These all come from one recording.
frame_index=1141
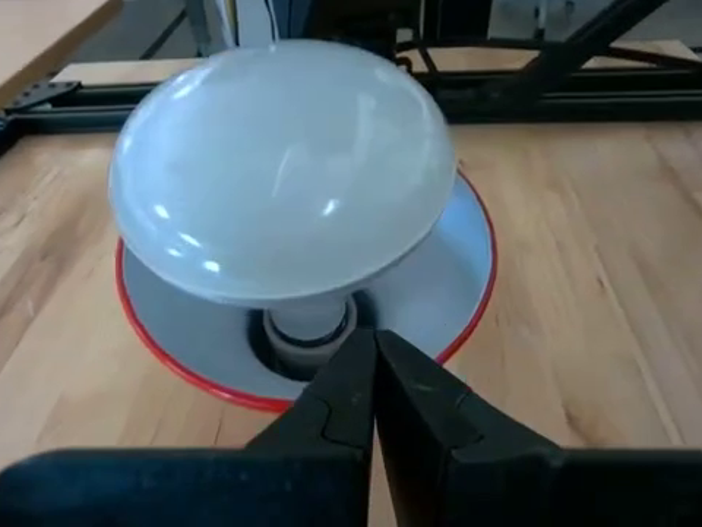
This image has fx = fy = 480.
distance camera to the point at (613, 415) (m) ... 0.247
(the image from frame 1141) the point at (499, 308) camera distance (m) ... 0.300
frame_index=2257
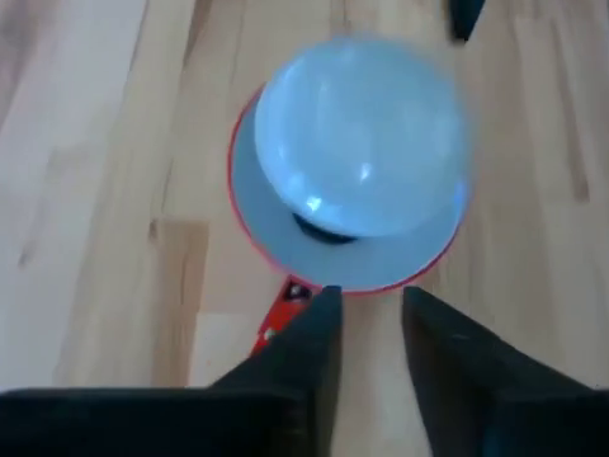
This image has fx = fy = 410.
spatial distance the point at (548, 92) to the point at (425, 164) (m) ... 0.301
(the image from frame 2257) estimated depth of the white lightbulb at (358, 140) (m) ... 0.169
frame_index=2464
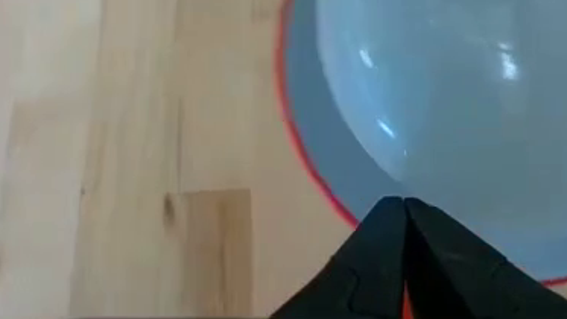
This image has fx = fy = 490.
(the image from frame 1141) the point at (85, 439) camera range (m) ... 0.245
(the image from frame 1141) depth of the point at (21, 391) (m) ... 0.266
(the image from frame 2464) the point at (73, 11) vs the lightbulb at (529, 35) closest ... lightbulb at (529, 35)
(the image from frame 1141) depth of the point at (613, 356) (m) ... 0.272
